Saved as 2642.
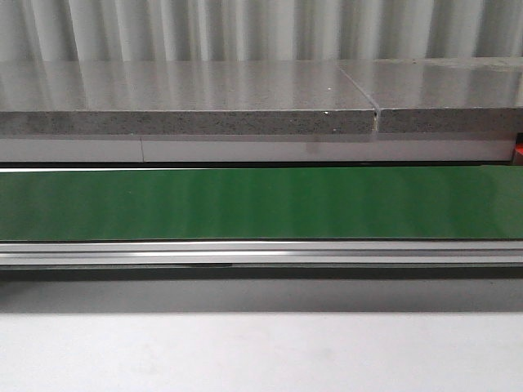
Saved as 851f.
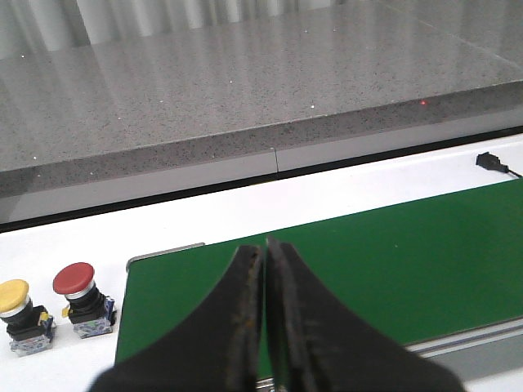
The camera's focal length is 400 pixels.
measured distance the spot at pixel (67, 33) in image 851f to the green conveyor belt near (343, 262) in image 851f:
96.9 centimetres.
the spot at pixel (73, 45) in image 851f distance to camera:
103.4 centimetres.
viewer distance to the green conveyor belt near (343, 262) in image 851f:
36.5 centimetres.
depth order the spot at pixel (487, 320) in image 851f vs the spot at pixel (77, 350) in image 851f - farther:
The spot at pixel (77, 350) in image 851f.
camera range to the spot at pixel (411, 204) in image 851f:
41.8 centimetres.
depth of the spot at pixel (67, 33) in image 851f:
101.7 centimetres.
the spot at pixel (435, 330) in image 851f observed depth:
30.1 centimetres.
